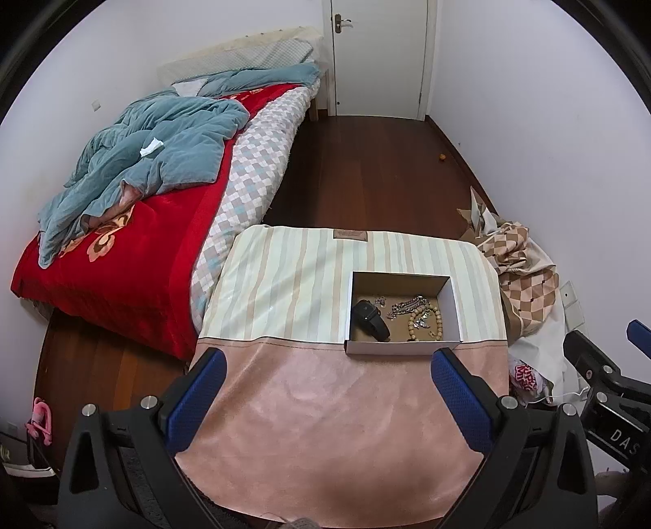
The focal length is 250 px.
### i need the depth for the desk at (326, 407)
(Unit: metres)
0.3

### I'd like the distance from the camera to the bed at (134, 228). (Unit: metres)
0.5

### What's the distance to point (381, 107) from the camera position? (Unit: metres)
1.9

